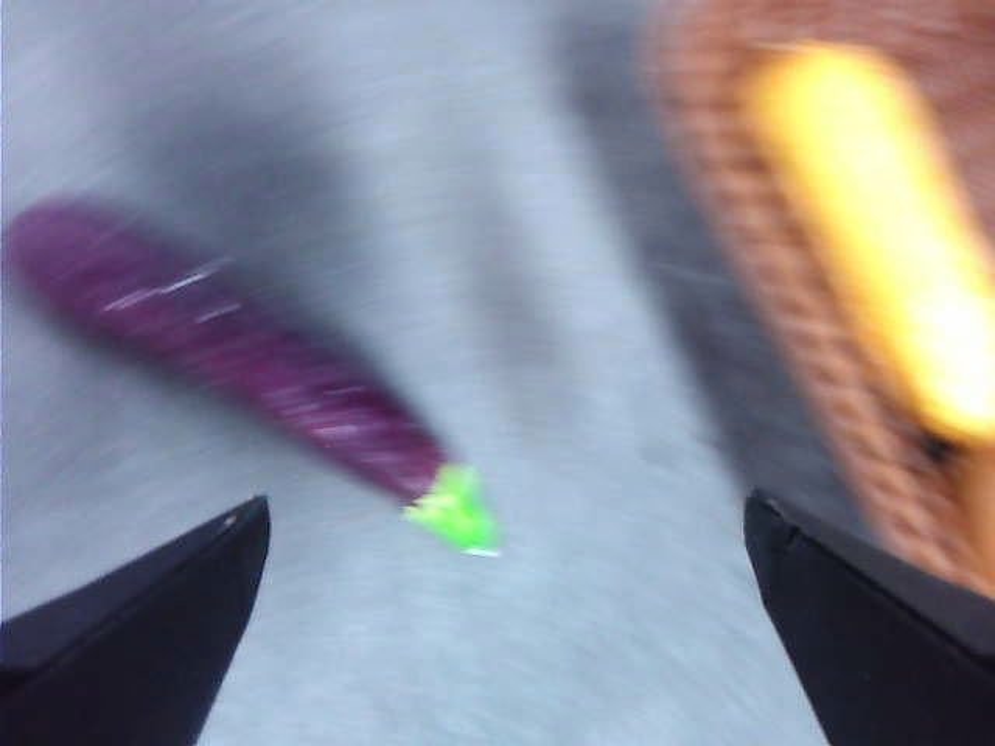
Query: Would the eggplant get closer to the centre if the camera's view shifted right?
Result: no
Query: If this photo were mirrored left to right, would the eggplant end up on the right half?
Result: yes
